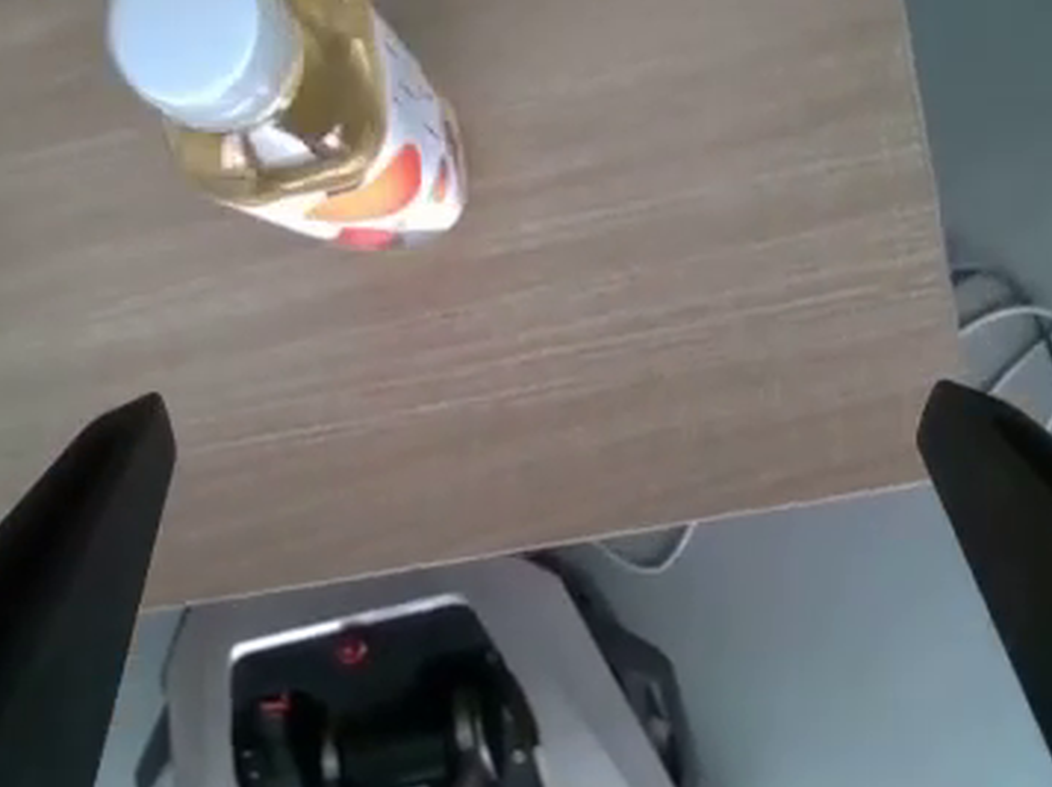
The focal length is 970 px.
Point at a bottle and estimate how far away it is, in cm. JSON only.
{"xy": [269, 63], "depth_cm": 22.2}
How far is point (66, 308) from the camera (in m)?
0.427
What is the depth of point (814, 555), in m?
1.100
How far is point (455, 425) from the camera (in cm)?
40.1
